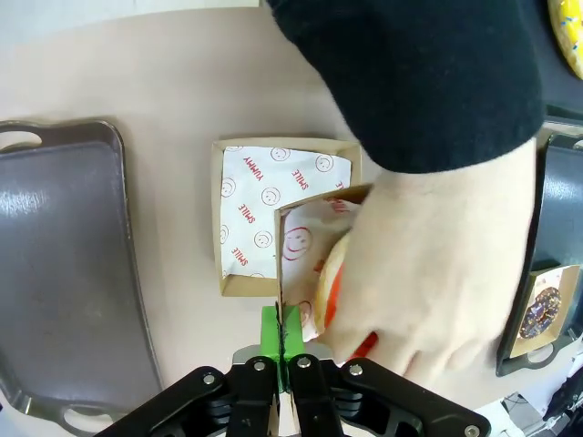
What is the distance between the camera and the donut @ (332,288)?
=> 15.7 centimeters
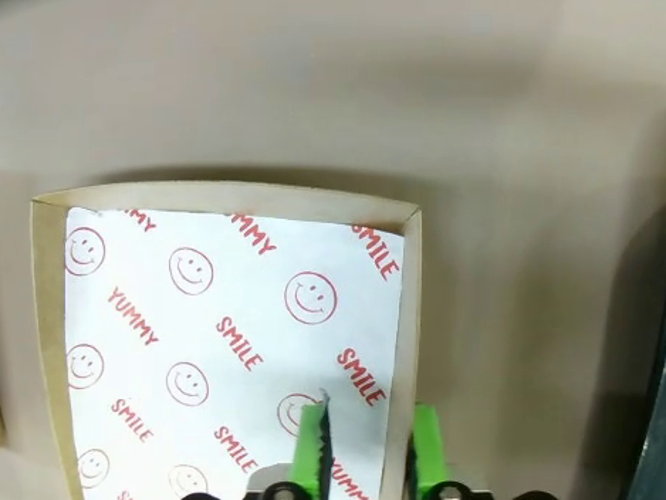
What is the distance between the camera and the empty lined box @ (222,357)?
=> 17.9 centimeters
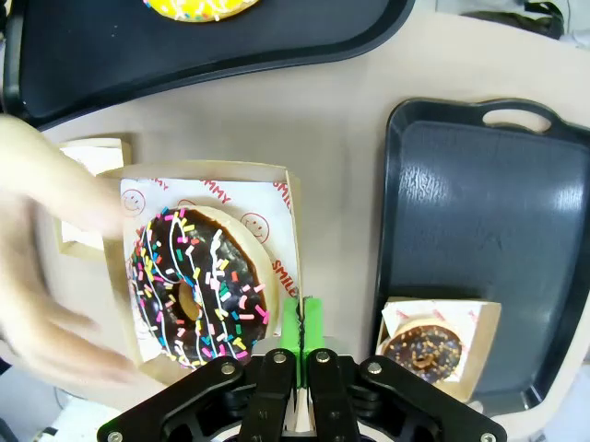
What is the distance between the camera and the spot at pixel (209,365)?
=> 9.8 centimeters
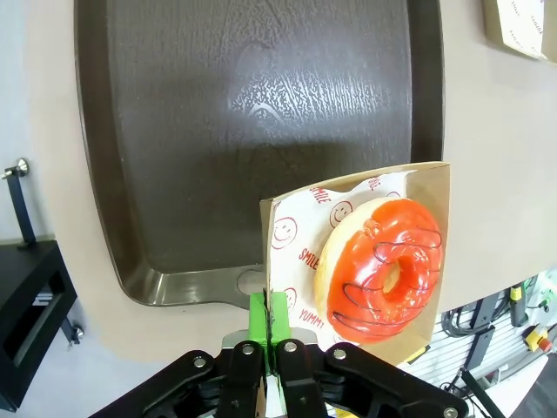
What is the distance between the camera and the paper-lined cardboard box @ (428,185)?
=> 18.0 centimeters
